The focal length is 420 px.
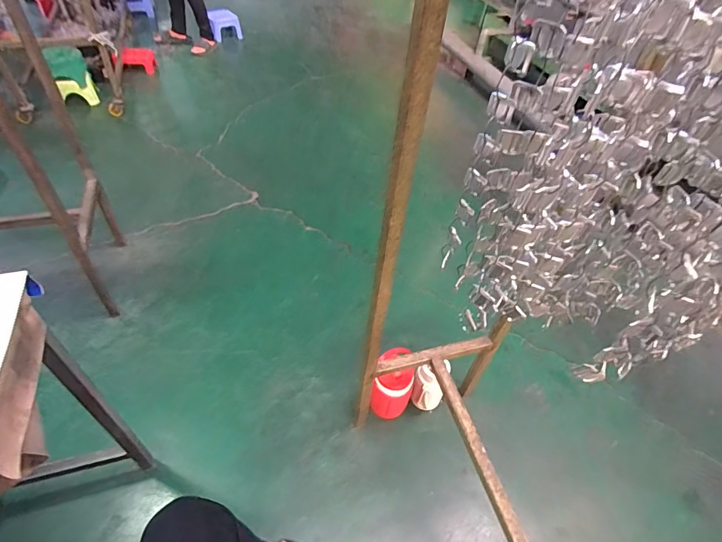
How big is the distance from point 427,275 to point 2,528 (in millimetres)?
1341

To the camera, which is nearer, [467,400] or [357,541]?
[357,541]

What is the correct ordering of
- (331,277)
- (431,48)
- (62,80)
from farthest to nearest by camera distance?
(62,80) > (331,277) > (431,48)

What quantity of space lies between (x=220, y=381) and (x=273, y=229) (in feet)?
2.483

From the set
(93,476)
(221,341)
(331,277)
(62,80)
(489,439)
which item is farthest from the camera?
(62,80)

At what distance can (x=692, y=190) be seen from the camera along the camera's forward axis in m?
0.489

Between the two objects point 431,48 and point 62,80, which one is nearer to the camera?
point 431,48

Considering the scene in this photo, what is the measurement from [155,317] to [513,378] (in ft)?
4.185

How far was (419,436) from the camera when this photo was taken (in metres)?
1.291

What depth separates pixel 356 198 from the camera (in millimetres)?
2096

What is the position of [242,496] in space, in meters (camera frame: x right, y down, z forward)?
(-0.320, 0.608, 1.123)

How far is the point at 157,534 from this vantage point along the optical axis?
21.54 inches

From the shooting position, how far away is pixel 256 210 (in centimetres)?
189.7

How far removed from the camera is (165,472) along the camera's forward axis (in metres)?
1.145

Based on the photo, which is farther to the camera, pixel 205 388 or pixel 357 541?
pixel 205 388

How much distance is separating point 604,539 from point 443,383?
0.678 m

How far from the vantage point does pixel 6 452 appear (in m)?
0.493

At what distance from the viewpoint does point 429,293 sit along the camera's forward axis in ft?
5.011

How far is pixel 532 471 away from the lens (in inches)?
49.08

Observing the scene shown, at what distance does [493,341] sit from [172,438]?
3.138 ft

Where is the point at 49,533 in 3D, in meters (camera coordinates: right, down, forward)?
(-0.741, 0.625, 0.992)

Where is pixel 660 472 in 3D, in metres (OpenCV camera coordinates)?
(0.938, 0.628, 1.302)

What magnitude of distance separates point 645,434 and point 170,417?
1.502 metres
